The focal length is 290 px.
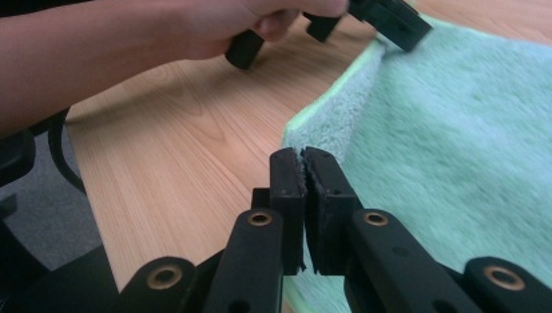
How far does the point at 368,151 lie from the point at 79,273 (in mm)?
302

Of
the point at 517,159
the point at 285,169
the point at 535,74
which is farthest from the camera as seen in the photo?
the point at 535,74

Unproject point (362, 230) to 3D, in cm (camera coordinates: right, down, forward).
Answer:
(2.0, 1.7, 6.6)

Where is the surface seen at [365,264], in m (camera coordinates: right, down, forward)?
(0.019, 0.023, 0.061)

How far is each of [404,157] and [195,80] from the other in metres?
0.193

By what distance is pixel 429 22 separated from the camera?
249 millimetres

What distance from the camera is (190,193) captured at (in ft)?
0.617

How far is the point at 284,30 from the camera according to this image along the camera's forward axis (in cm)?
21.7

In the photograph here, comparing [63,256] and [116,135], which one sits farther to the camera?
[63,256]

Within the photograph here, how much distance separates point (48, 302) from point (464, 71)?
40.7cm

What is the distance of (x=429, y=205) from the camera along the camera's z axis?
15.2 cm

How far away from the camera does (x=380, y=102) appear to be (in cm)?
20.0

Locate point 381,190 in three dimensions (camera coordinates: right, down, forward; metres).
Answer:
(0.059, 0.019, 0.162)

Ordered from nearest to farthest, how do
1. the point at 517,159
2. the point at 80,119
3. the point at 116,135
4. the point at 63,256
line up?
1. the point at 517,159
2. the point at 116,135
3. the point at 80,119
4. the point at 63,256

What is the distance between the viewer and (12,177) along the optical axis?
0.282 metres

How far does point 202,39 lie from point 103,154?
0.120 metres

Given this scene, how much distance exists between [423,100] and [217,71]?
0.585 feet

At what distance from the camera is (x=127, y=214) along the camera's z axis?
187mm

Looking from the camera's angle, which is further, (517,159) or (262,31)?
(262,31)

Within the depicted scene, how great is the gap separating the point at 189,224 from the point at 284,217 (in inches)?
4.44

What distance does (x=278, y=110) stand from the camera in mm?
222

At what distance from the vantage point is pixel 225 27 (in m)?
0.201

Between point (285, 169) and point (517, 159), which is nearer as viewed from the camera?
point (285, 169)
